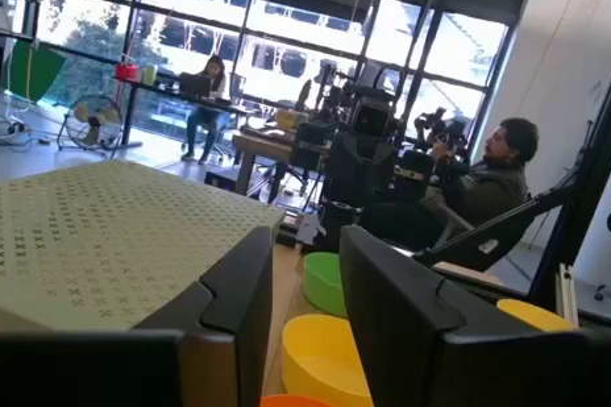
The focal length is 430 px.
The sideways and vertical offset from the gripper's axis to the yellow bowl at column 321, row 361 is four centimetres to the right and twenty-seven centimetres down.
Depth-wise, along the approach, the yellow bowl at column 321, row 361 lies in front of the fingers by twenty-four centimetres.
